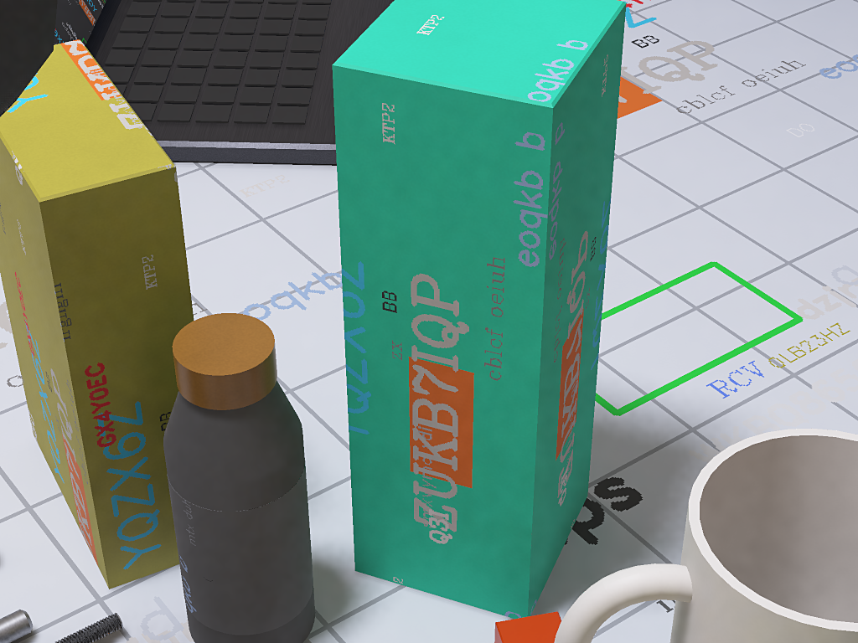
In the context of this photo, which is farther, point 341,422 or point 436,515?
point 341,422

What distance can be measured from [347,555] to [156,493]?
0.239 feet

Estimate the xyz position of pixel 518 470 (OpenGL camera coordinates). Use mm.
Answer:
(28, -47, -493)

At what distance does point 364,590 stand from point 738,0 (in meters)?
0.501

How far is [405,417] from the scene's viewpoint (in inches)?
19.64

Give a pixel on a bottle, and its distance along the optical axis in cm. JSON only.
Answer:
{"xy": [238, 486], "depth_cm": 47.1}

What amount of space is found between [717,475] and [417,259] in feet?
0.350

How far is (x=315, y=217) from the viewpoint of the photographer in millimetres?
732

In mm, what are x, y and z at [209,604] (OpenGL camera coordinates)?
(-70, -91, -505)

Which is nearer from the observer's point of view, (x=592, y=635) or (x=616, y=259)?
(x=592, y=635)

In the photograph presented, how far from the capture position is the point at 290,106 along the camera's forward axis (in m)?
0.788

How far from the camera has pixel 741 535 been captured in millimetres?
482

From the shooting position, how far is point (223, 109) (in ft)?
2.580

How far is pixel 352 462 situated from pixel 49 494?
13.3 cm

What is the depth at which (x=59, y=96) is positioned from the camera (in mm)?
497

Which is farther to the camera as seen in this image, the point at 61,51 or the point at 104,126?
the point at 61,51

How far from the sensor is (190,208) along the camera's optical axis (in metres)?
0.738

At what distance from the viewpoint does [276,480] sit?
0.476 metres
